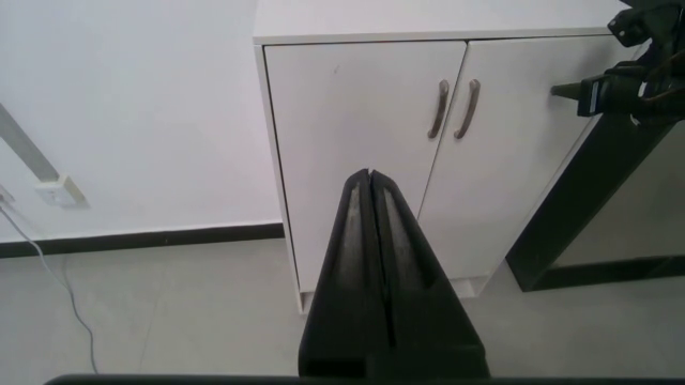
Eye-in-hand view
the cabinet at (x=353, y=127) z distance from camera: 500 millimeters
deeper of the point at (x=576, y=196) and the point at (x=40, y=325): the point at (x=40, y=325)
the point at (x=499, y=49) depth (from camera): 442 millimeters
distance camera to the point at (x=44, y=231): 1011 millimeters
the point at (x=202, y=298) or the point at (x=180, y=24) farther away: the point at (x=202, y=298)
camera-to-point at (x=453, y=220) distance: 715 millimeters
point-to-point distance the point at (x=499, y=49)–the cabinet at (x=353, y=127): 209 millimeters
